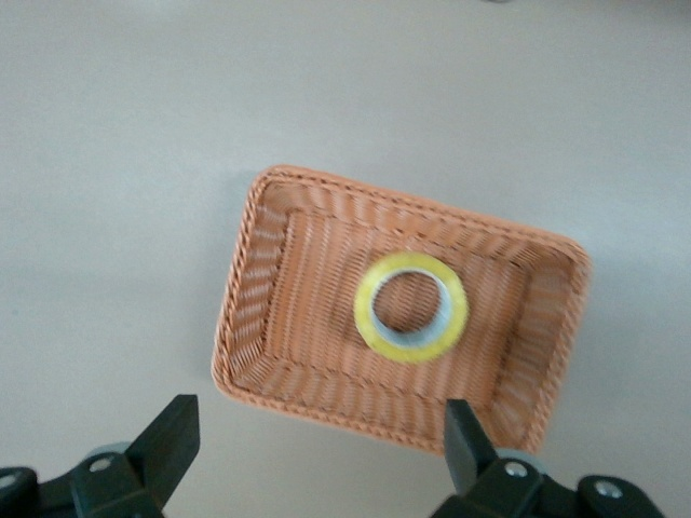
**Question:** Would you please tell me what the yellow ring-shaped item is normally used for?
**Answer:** It is a roll of tape, normally used for sticking or sealing things together.

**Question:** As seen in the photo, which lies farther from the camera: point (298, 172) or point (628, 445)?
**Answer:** Point (628, 445), I'd say.

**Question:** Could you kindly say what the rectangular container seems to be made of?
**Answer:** It seems to be made of woven wicker or a similar wicker-like material.

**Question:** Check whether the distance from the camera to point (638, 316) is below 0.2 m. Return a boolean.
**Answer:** False

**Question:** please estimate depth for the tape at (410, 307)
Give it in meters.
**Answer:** 0.476 m, roughly.

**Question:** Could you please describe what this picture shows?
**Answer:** A roll of yellow tape lies inside a brown woven basket on a pale grey surface, with black gripper fingers visible along the bottom edge.

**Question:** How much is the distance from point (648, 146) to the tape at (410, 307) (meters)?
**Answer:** About 0.314 m.

